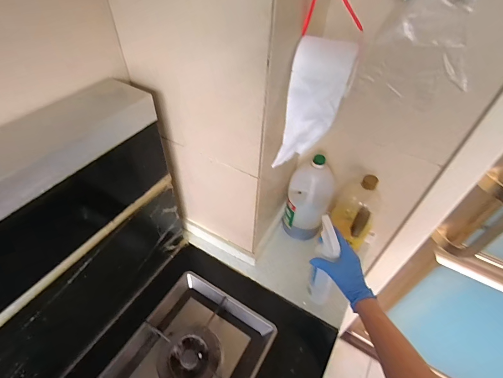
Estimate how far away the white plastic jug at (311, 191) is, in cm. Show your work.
Endpoints: (322, 154), (295, 238)
True span ≈ 24.8 cm
Span in the image = √((322 − 295)² + (238 − 154)²) = 88 px
Focal length ≈ 280 px
Depth = focal length × true span ÷ span in the image = 280 × 24.8 ÷ 88 = 78.9 cm
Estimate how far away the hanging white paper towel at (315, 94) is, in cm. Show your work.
Endpoints: (309, 35), (276, 167)
True span ≈ 24.9 cm
Span in the image = √((309 − 276)² + (167 − 35)²) = 136 px
Depth = focal length × true span ÷ span in the image = 280 × 24.9 ÷ 136 = 51.3 cm
